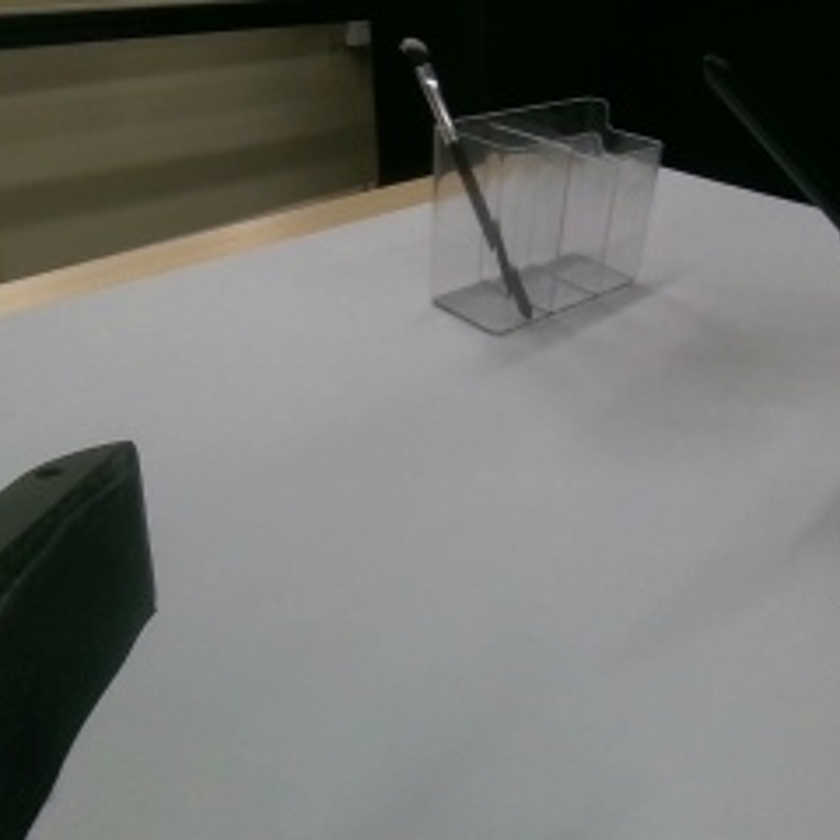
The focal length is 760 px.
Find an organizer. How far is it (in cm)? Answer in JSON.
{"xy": [565, 173], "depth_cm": 38.4}
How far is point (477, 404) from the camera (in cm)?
35.5
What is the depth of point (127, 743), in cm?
20.7
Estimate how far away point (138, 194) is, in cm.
150.5
